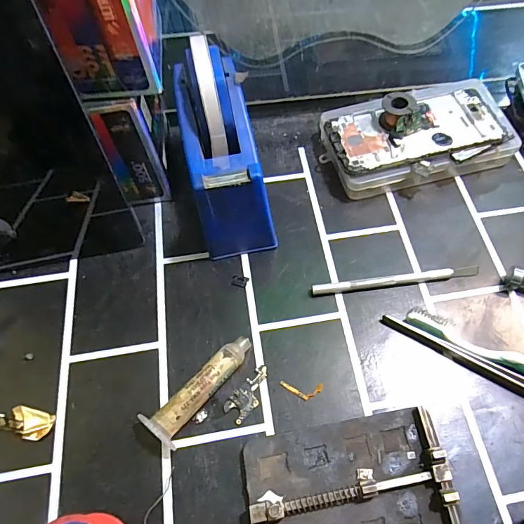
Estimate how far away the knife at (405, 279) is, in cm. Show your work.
Opposite edges: (310, 292), (478, 270)
Physical size across the line of sight ~ 13.9 cm
Apparent size = sqrt((478 - 310)**2 + (292 - 270)**2) = 169 px
Focal length ~ 390 px
Distance from the camera = focal length * physical size / apparent size = 390 * 13.9 / 169 = 32.1 cm
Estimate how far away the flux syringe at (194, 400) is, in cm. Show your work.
Opposite edges: (153, 435), (249, 339)
Physical size across the line of sight ~ 9.4 cm
Apparent size = sqrt((249 - 153)**2 + (435 - 339)**2) = 136 px
Distance from the camera = focal length * physical size / apparent size = 390 * 9.4 / 136 = 27.0 cm
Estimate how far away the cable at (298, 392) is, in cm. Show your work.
Opposite edges: (279, 385), (323, 387)
Physical size across the line of sight ~ 3.1 cm
Apparent size = sqrt((323 - 279)**2 + (387 - 385)**2) = 44 px
Distance from the camera = focal length * physical size / apparent size = 390 * 3.1 / 44 = 27.5 cm
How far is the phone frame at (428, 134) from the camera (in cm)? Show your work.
Opposite edges: (328, 141), (504, 115)
Physical size across the line of sight ~ 16.3 cm
Apparent size = sqrt((504 - 328)**2 + (141 - 115)**2) = 178 px
Distance from the camera = focal length * physical size / apparent size = 390 * 16.3 / 178 = 35.7 cm
